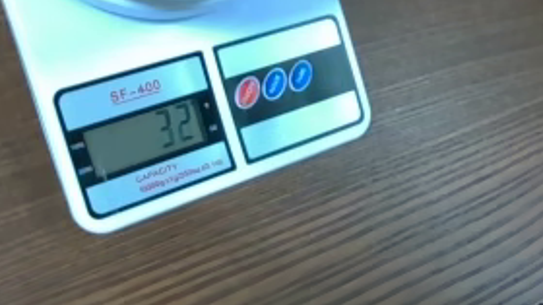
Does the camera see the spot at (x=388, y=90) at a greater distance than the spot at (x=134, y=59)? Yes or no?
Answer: yes
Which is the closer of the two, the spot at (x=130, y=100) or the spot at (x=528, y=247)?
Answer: the spot at (x=130, y=100)
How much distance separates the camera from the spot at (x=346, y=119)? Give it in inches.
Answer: 12.2 inches
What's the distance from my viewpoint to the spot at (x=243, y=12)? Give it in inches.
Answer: 11.3 inches
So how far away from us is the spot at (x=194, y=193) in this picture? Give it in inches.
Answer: 10.9 inches
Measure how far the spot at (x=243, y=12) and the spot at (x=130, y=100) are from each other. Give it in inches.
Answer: 2.6 inches
